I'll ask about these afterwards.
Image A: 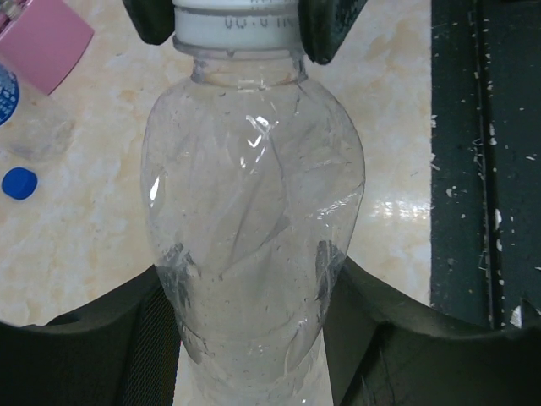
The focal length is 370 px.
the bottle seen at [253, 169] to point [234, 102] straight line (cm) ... 1.5
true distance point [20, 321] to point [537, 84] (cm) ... 44.6
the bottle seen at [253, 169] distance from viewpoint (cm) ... 8.2
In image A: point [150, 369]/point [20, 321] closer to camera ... point [150, 369]
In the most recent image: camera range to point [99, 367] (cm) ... 5.5
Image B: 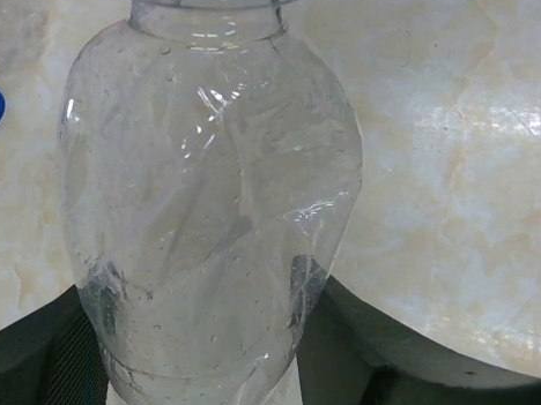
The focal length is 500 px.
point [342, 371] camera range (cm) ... 10.1
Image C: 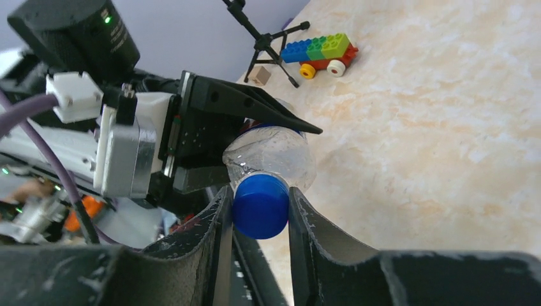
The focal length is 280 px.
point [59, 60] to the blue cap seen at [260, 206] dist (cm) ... 18.6
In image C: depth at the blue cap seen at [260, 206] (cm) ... 13.3
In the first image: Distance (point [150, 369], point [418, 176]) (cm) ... 23.9
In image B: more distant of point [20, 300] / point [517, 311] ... point [20, 300]
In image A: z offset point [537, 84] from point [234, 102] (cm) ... 19.5
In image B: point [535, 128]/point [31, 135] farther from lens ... point [31, 135]
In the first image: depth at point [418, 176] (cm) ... 27.2
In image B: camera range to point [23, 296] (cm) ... 29.6
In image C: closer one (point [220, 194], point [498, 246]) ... point [220, 194]
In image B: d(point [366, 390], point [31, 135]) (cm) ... 29.6
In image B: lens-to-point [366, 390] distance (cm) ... 8.8
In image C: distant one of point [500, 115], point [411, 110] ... point [411, 110]
